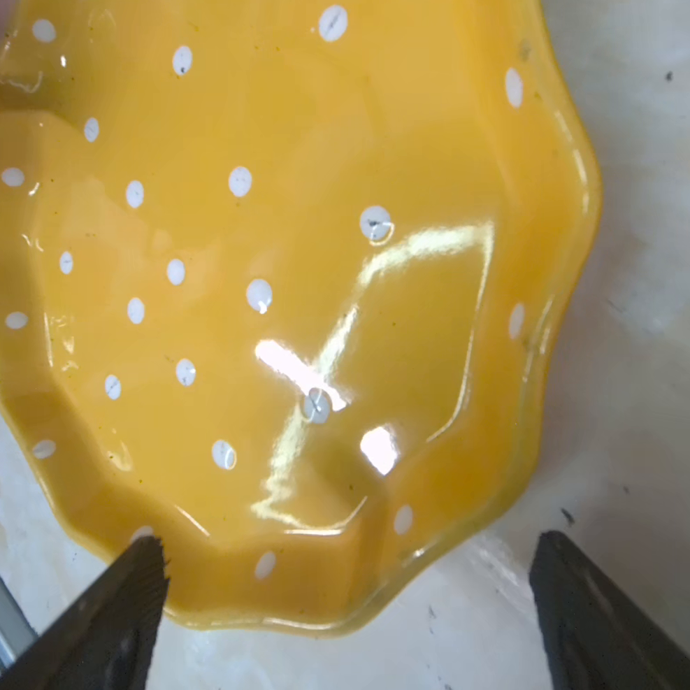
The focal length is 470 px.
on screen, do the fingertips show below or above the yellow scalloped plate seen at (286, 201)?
below
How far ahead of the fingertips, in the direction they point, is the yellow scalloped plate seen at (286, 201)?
6.1cm
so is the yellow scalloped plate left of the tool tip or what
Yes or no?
yes
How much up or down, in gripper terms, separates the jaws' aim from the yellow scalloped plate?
5.1cm up
